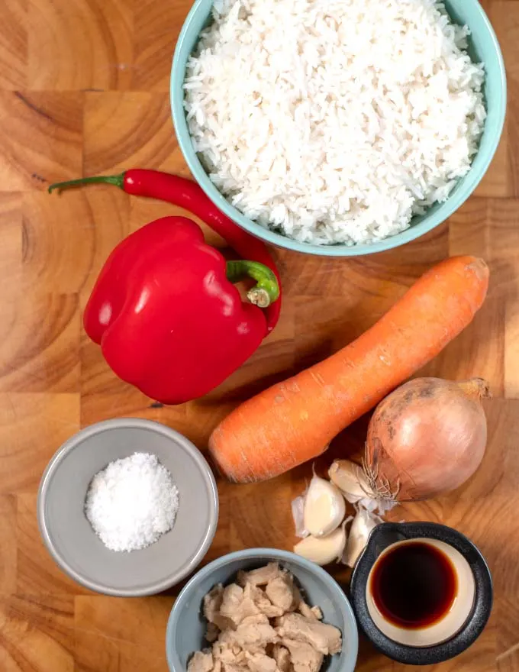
Measured point to point, the orange carrot seen at x=349, y=376 and the gray bowl seen at x=80, y=533 are 15.5 cm apart.
Measured point to point, the garlic clove seen at x=323, y=507 and the cooked chicken piece seen at x=310, y=632 are 6.1 cm apart.
Measured point to point, the yellow onion seen at x=426, y=437 and point x=166, y=33 are 24.1 cm apart.
Measured point to point, point x=388, y=415 and point x=440, y=98 are 15.3 cm apart.
The gray bowl seen at x=80, y=533 lies at roughly 50.4 cm from the camera.
From the viewpoint of this photo, the garlic clove seen at x=323, y=507 is 51.7 cm away.
